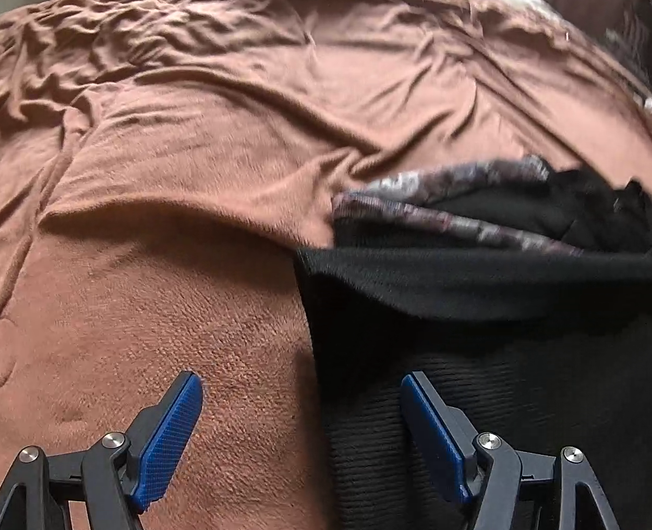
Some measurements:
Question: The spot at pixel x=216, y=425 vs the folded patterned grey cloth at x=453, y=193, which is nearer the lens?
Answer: the spot at pixel x=216, y=425

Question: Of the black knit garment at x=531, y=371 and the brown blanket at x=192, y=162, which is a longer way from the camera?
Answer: the brown blanket

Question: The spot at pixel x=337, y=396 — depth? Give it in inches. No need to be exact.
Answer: 5 inches

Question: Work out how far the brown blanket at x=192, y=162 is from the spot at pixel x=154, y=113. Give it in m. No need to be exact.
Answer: 0.09 metres

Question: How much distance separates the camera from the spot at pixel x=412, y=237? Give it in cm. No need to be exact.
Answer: 16 centimetres

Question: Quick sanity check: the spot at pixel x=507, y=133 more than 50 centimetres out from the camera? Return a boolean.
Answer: false

